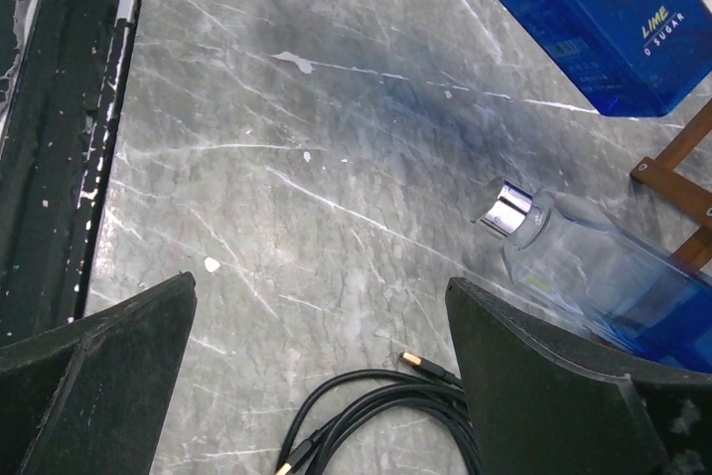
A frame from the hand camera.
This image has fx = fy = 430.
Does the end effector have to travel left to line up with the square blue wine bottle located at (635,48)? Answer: No.
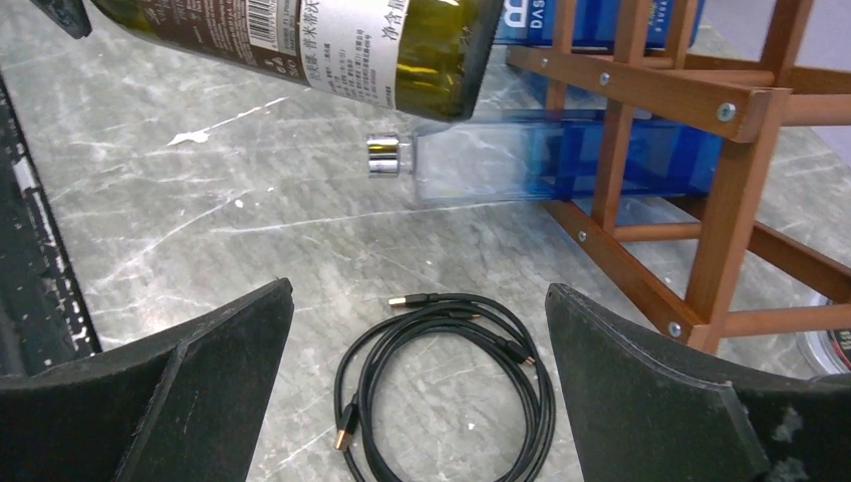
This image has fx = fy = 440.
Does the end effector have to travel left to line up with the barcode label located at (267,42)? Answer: Yes.
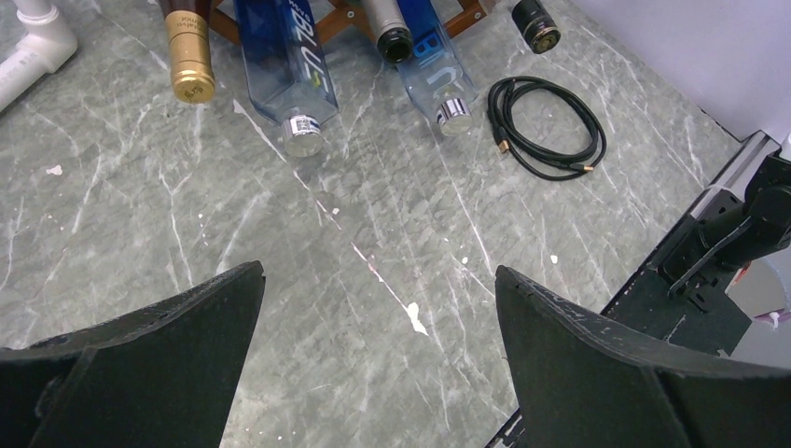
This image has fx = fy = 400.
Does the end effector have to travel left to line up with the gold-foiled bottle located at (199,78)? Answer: Yes.
